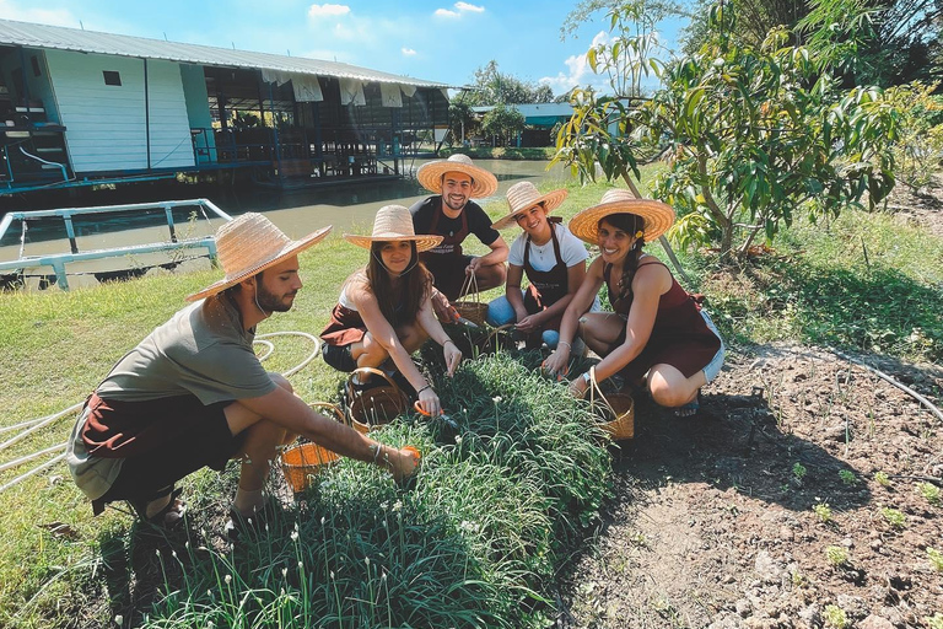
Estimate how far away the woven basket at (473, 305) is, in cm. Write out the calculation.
Opposite edges: (466, 276), (484, 322)
True size ≈ 33.4 cm
Apparent size = √((484 - 466)² + (322 - 276)²) = 49 px
Focal length ≈ 510 px
Distance from the camera = focal length · true size / apparent size = 510 · 33.4 / 49 = 347.6 cm
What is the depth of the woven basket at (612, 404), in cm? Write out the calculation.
Opposite edges: (594, 365), (625, 440)
True size ≈ 38.9 cm
Apparent size = √((625 - 594)² + (440 - 365)²) = 81 px
Distance from the camera = focal length · true size / apparent size = 510 · 38.9 / 81 = 244.9 cm
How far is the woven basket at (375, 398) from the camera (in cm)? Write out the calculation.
Opposite edges: (367, 367), (367, 432)
True size ≈ 32.5 cm
Apparent size = 432 - 367 = 65 px
Distance from the camera = focal length · true size / apparent size = 510 · 32.5 / 65 = 255.0 cm
